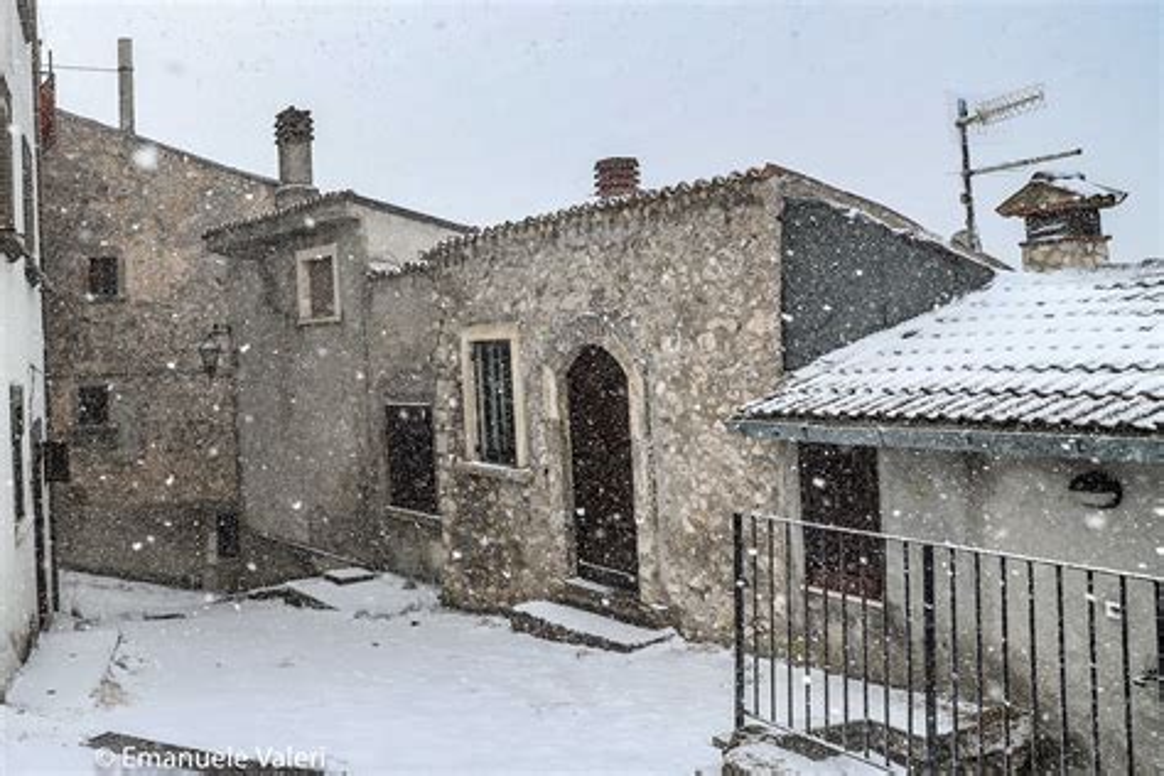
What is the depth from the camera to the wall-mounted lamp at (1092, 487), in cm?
579.9
